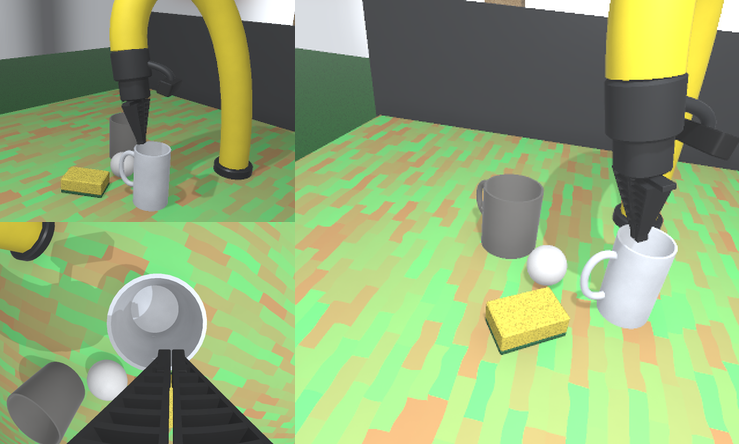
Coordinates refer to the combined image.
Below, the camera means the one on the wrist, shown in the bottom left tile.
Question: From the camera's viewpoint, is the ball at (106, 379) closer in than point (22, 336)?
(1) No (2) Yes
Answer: (2)

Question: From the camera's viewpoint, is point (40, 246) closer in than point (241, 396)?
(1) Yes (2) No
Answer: (1)

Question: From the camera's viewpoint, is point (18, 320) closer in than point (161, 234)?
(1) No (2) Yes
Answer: (1)

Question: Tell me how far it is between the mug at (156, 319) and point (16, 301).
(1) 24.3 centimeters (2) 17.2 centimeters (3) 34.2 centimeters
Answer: (1)

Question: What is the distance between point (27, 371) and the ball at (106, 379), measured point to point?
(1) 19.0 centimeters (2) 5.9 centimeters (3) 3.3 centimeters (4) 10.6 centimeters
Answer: (1)

